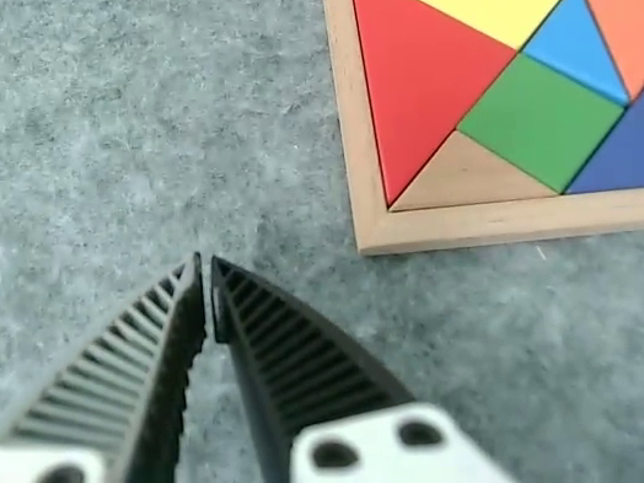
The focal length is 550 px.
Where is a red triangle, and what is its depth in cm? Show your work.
Position in the image: (430, 65)
Edges: (368, 86), (507, 63)
Size in pixels = √((507 − 368)² + (86 − 63)²) = 141 px
Actual size ≈ 4.2 cm
Distance = focal length × actual size / size in pixels = 550 × 4.2 / 141 = 16.4 cm
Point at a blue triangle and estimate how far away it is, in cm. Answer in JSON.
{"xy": [568, 43], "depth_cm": 17.2}
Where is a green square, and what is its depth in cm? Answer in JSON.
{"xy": [537, 119], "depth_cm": 16.5}
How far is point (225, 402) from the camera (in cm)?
15.7
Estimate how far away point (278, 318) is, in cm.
10.5
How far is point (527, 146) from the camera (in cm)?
16.3
